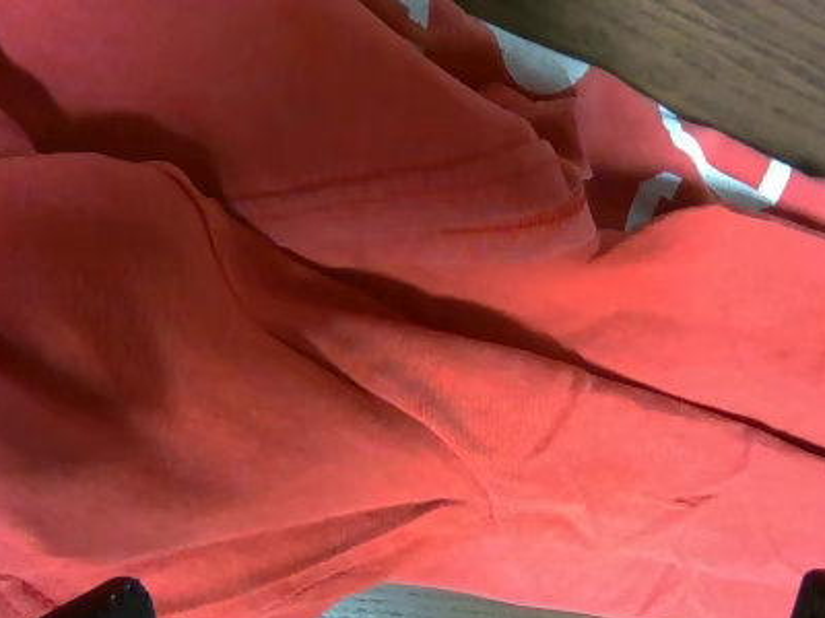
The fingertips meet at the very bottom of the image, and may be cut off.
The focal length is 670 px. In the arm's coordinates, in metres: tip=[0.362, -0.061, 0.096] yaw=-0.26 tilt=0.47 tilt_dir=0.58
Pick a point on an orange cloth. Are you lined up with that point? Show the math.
Orange cloth: pixel (300, 307)
Where the gripper would land: (355, 471)
Offset right in the picture ≈ -0.012 m
Offset up in the picture ≈ 0.040 m
Picture right, in the arm's axes = (cos(yaw), sin(yaw)) = (cos(-0.26), sin(-0.26)) = (0.966, -0.257)
Picture up, in the arm's axes = (-sin(yaw), cos(yaw)) = (0.257, 0.966)
Move = offset right × picture right + offset up × picture up = -0.012 × (0.966, -0.257) + 0.040 × (0.257, 0.966) = (-0.001, 0.042) m
Goal = tip + move = (0.362, -0.061) + (-0.001, 0.042) = (0.361, -0.019) m
Distance to move = √((-0.001)² + 0.042²) = 0.042 m
Lined up (within 0.02 m)? 0.042 ≥ 0.02, so no
